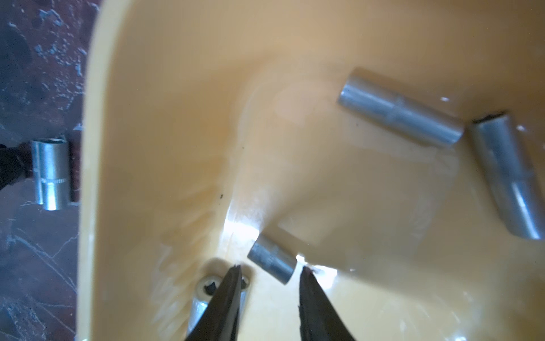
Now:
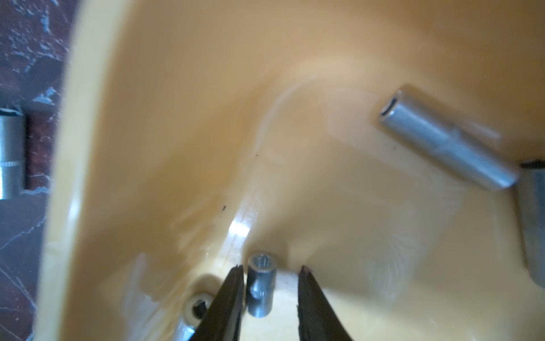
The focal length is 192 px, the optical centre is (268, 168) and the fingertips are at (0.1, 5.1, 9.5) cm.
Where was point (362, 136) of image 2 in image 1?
[330, 119]
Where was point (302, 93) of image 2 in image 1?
[273, 89]
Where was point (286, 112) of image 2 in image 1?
[262, 108]
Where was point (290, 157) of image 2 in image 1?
[271, 146]
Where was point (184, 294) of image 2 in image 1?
[195, 276]
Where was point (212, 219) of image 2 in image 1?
[211, 207]
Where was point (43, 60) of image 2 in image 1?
[78, 97]
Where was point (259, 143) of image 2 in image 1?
[242, 136]
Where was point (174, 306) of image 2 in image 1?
[188, 287]
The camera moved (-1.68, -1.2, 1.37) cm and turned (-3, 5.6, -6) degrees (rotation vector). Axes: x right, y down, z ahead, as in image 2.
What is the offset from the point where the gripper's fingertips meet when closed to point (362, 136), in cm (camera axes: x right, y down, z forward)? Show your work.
In image 1: (330, 119)
Lens distortion: small
Without the rotation = (330, 119) rotated by (3, -5.6, 6) degrees = (316, 115)
Shift in x = 316 - 362 = -46 px
Pixels from centre = 316 - 268 = 48 px
Depth = (focal length · move right - pixels from centre · move ahead) / shift = (192 · (-1.68) - 48 · 1.37) / (-46) = (-322.56 - 65.76) / (-46) = -388.32 / (-46) = 8.4 cm
Right of the camera = (x - centre x) · depth / focal length = (362 - 268) · 8.4 / 192 = 4.1 cm
Down from the camera = (y - centre y) · depth / focal length = (136 - 168) · 8.4 / 192 = -1.4 cm
Offset = (right, down, depth) - fingertips = (4.1, -1.4, 8.4) - (0.1, 5.1, 9.5) = (4.0, -6.5, -1.1) cm
Would the fingertips close on that exact spot? no
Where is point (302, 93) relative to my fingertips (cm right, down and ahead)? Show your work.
In image 1: (273, 89)
Lens distortion: small
Without the rotation = (273, 89) rotated by (3, -5.6, 6) degrees = (263, 77)
Shift in x = 263 - 302 = -39 px
Pixels from centre = 263 - 268 = -5 px
Depth = (focal length · move right - pixels from centre · move ahead) / shift = (192 · (-1.68) - (-5) · 1.37) / (-39) = (-322.56 - (-6.85)) / (-39) = -315.71 / (-39) = 8.1 cm
Right of the camera ≈ 1.4 cm
Down from the camera ≈ -3.0 cm
Offset = (right, down, depth) - fingertips = (1.4, -3.0, 8.1) - (0.1, 5.1, 9.5) = (1.3, -8.1, -1.4) cm
Would the fingertips close on that exact spot? no
